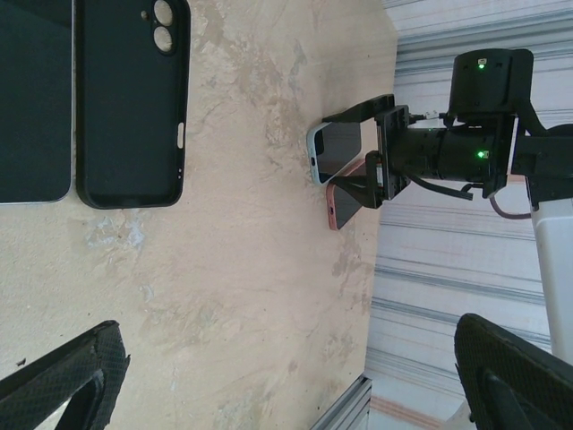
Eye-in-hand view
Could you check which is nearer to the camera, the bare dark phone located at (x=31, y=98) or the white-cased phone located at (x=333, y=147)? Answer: The bare dark phone.
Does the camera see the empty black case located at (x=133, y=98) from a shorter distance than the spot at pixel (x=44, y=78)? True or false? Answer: False.
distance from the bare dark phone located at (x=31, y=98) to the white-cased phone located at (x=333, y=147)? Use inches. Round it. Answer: 14 in.
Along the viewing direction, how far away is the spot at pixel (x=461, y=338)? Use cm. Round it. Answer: 9 cm.
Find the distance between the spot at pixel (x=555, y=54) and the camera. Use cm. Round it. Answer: 63 cm.
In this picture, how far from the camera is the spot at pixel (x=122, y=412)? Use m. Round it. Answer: 0.24 m.
